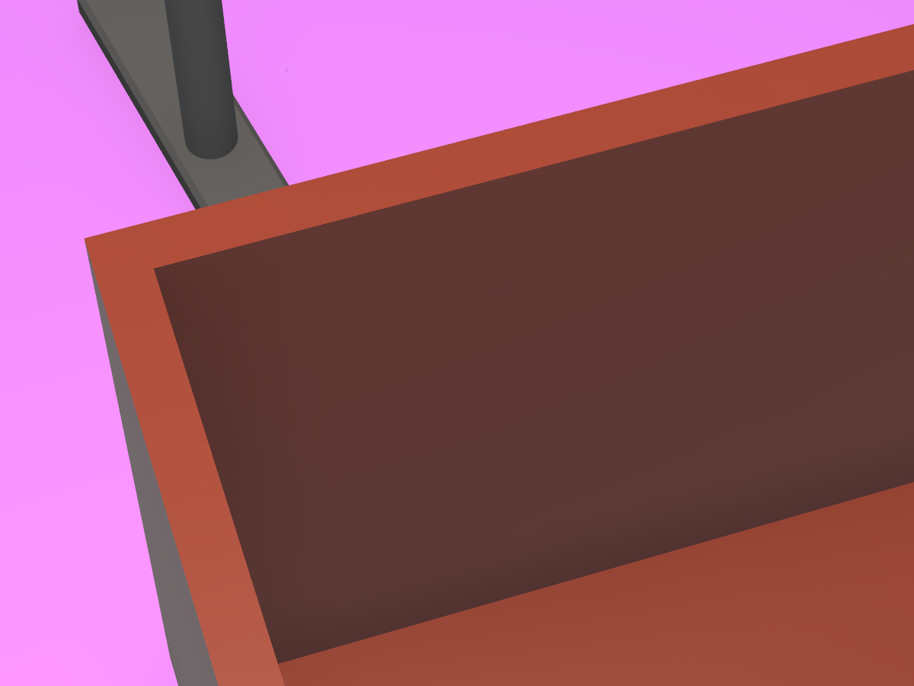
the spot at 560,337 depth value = 75.5 centimeters.
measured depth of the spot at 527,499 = 82.2 centimeters.
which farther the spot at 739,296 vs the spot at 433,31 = The spot at 433,31.
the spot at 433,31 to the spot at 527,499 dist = 23.5 centimeters.
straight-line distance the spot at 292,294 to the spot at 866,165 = 15.4 centimeters.
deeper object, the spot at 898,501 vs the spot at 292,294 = The spot at 898,501.
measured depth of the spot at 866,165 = 73.3 centimeters.
